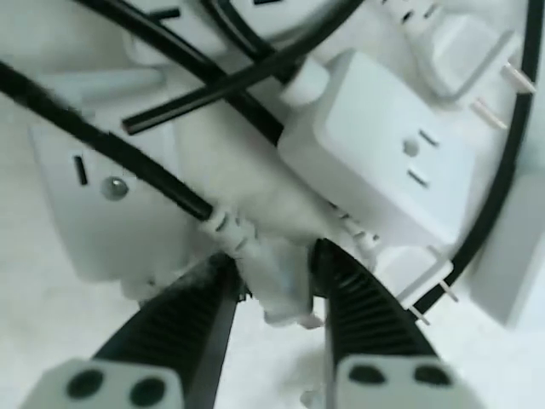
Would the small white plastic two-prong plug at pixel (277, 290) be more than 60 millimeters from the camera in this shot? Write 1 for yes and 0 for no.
1
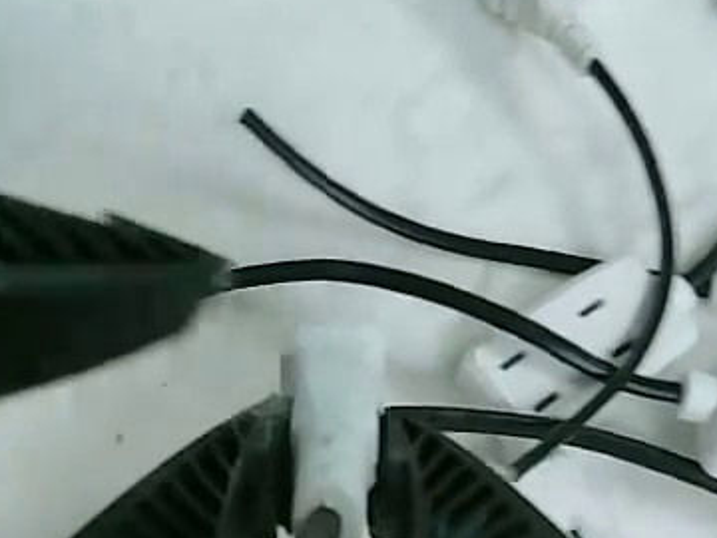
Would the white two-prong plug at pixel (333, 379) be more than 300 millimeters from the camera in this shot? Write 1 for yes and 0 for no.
0
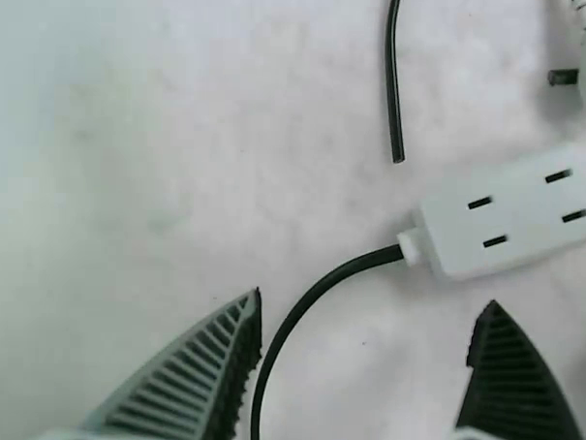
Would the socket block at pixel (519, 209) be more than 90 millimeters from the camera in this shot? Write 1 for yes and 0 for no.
1
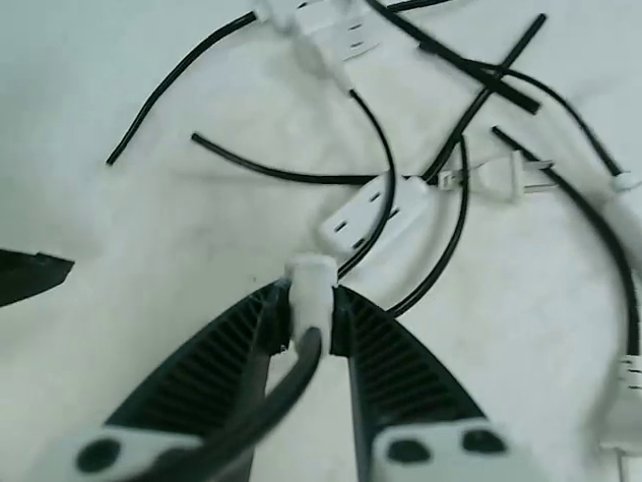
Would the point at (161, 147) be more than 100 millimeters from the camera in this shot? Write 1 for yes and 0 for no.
1
